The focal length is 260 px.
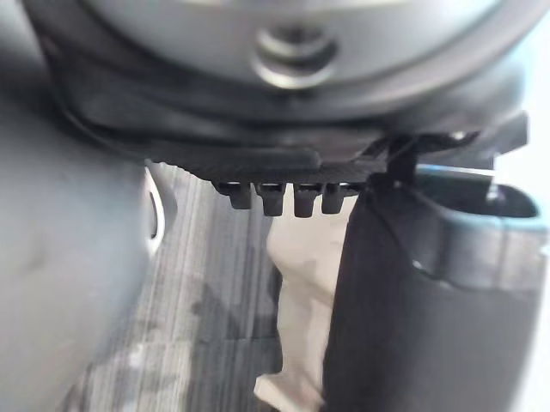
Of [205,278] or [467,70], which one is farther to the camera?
[205,278]

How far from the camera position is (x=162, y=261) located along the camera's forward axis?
22.58 inches

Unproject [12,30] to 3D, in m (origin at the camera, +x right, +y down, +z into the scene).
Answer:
(-0.048, -0.033, 0.043)

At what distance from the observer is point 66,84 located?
0.049 meters

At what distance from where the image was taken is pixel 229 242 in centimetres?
65.1

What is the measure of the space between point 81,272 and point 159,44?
0.063 m

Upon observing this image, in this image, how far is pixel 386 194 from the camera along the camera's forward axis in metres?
0.055

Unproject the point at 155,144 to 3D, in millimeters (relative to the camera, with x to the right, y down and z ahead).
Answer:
(-31, -18, 61)

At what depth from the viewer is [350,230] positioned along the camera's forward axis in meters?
0.064

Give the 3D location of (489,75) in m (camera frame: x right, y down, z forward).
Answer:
(0.035, -0.025, 0.044)

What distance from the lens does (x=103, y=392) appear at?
0.503 metres

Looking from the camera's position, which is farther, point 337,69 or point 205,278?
point 205,278

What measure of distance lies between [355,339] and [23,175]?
3.15 inches

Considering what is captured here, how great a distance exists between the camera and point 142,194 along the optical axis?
0.082 meters

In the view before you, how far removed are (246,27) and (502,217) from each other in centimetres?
5.5

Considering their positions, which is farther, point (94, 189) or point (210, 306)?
point (210, 306)

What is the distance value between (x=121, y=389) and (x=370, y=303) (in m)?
0.666

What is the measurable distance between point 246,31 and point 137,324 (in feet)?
2.095

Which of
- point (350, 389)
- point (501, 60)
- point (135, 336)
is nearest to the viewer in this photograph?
point (501, 60)

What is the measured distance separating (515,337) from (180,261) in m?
0.621

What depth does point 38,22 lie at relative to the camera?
0.040 metres

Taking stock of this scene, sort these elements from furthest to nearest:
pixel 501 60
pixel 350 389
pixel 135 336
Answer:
pixel 135 336
pixel 350 389
pixel 501 60

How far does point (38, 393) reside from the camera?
0.065 m
